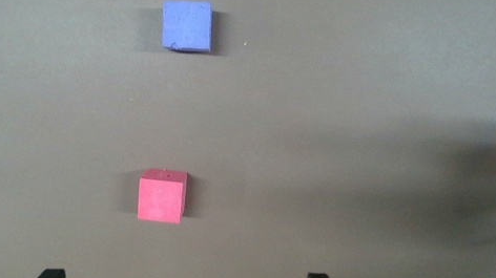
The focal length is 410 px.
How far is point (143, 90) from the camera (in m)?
0.594
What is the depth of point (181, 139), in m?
0.604
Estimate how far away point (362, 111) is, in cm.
59.1
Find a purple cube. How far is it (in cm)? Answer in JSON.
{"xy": [187, 25], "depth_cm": 52.0}
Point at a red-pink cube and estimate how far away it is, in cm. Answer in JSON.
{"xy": [162, 196], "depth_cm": 55.7}
